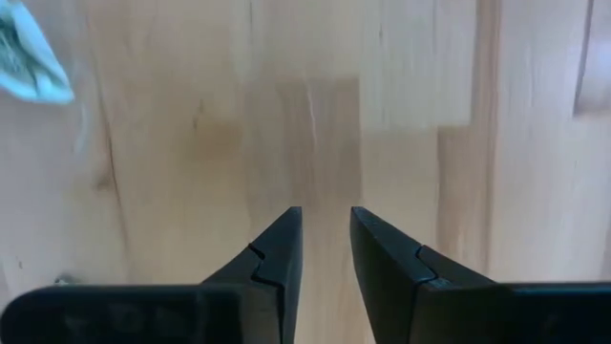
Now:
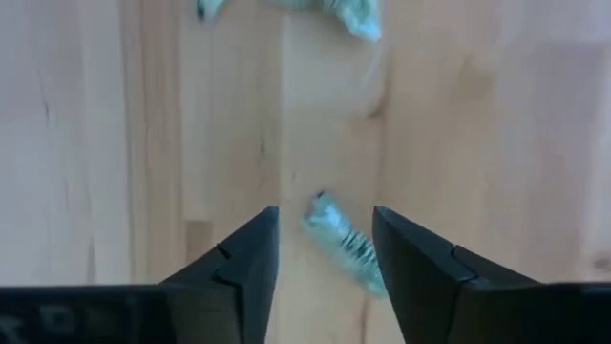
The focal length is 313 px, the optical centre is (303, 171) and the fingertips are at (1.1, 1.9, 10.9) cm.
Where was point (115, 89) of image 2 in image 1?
out of view
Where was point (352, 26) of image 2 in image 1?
[22, 93]
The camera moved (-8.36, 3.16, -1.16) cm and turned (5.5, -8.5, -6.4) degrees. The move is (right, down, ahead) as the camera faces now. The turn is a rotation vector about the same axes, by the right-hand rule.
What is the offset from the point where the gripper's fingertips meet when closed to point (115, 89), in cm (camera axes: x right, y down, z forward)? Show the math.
In image 1: out of view, so can't triangulate
Depth by eye: about 13.2 cm
Right of the camera = (x - centre x) * depth / focal length = (115 - 303) * 13.2 / 313 = -7.9 cm
Down from the camera = (y - centre y) * depth / focal length = (89 - 171) * 13.2 / 313 = -3.5 cm
Offset = (right, down, depth) - fingertips = (-7.9, -3.5, 13.2) - (1.1, 1.9, 10.9) = (-9.0, -5.4, 2.3) cm
Between the fingers? no
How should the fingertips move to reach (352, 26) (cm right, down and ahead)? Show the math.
In image 1: (22, 93)
Lens distortion: small
With the camera's turn undone = (22, 93) rotated by (-5.5, 8.5, 6.4) degrees = (108, 106)
Disparity in x = 108 - 352 = -244 px
Pixels from centre = 108 - 303 = -195 px
Depth = (focal length * move right - pixels from centre * move ahead) / disparity = (313 * (-8.36) - (-195) * (-1.16)) / (-244) = (-2616.68 - 226.2) / (-244) = -2842.88 / (-244) = 11.7 cm
Right of the camera = (x - centre x) * depth / focal length = (352 - 303) * 11.7 / 313 = 1.8 cm
Down from the camera = (y - centre y) * depth / focal length = (26 - 171) * 11.7 / 313 = -5.4 cm
Offset = (right, down, depth) - fingertips = (1.8, -5.4, 11.7) - (1.1, 1.9, 10.9) = (0.7, -7.3, 0.8) cm
Between the fingers? no
